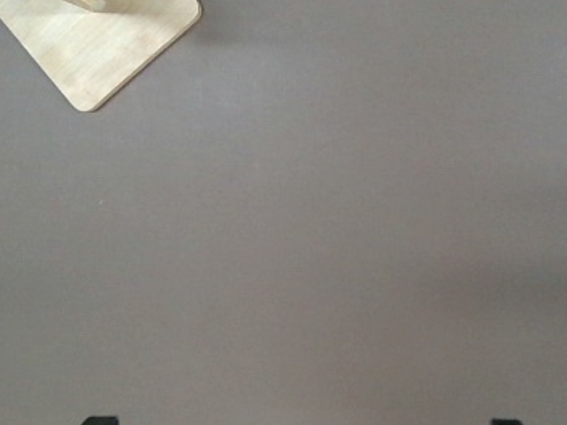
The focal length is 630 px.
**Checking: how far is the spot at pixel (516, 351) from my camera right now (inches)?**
About 24.3 inches.

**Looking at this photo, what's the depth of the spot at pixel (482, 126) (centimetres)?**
About 59.0 centimetres.

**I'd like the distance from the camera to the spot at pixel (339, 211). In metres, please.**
About 0.622 metres.

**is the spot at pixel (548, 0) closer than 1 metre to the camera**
Yes.

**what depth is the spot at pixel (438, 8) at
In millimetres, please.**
About 581 millimetres.

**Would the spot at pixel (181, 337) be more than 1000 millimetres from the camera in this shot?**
No.

